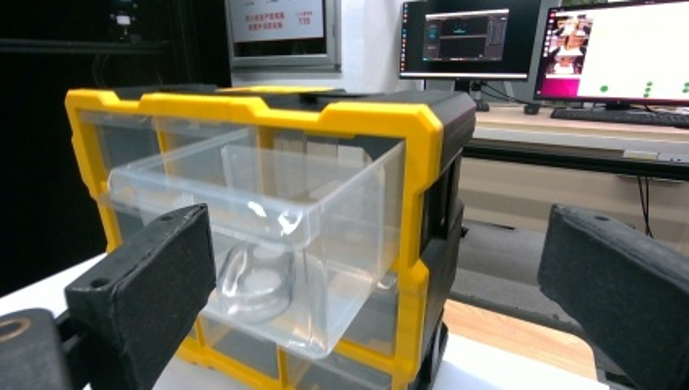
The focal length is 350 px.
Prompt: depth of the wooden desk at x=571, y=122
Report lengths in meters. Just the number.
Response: 1.27

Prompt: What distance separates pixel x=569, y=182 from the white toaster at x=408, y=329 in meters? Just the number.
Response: no white toaster in this image

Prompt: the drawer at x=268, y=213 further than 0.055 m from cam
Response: yes

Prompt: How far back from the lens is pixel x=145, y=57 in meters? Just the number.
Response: 1.42

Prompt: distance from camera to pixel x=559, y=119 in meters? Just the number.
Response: 1.33

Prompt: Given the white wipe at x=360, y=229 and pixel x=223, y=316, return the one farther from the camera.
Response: not visible

